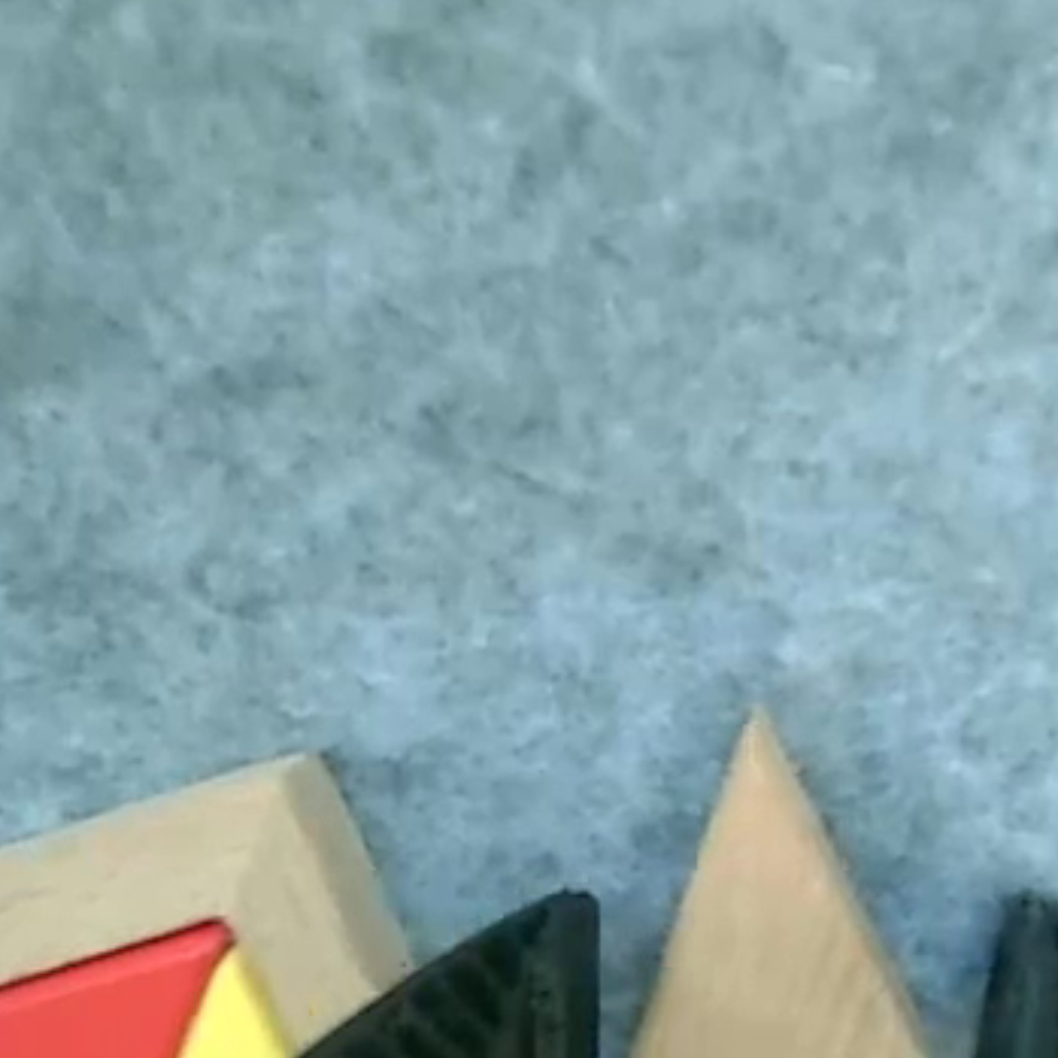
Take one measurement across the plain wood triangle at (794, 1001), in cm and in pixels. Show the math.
Real span ≈ 2.3 cm
Opposite edges: (666, 956), (926, 1049)
Span in the image = √((926 − 666)² + (1049 − 956)²) = 276 px
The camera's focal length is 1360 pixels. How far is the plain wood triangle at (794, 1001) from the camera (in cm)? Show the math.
Distance from the camera = focal length × real span / span in the image = 1360 × 2.3 / 276 = 11.3 cm
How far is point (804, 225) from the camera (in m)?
0.103
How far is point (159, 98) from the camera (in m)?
0.105
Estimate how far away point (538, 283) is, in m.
0.106
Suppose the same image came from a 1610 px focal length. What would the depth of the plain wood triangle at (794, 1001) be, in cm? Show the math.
Distance from the camera = focal length × real span / span in the image = 1610 × 2.3 / 276 = 13.4 cm
